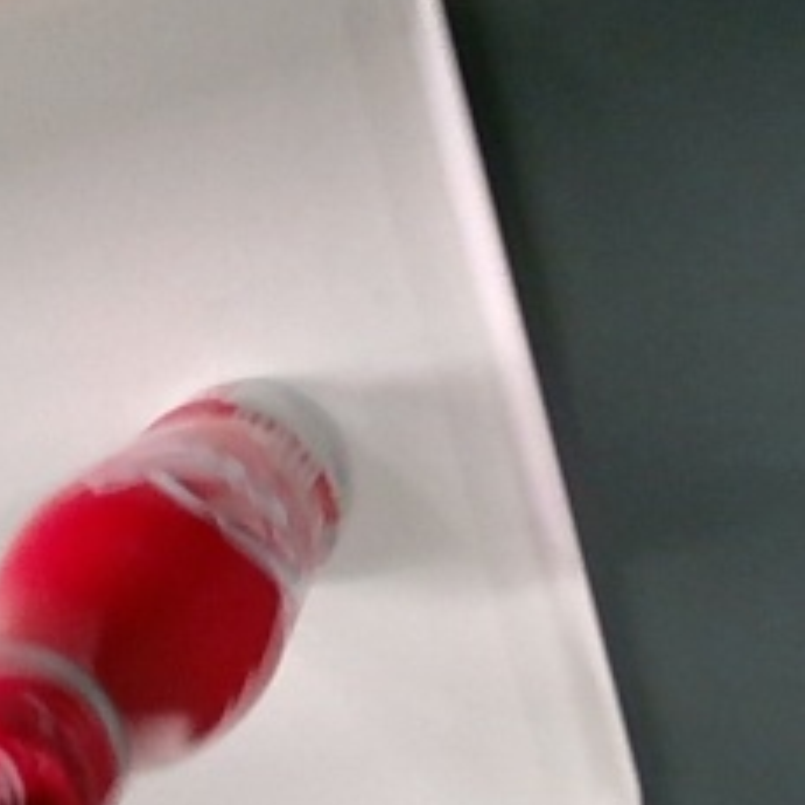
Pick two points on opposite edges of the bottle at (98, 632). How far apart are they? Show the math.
Real size: about 5.0 cm
Edge pixels: (12, 546), (205, 739)
Apparent size = sqrt((205 - 12)^2 + (739 - 546)^2) = 273 px
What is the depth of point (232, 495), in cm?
26.5
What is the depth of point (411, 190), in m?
0.31
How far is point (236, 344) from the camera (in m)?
0.32
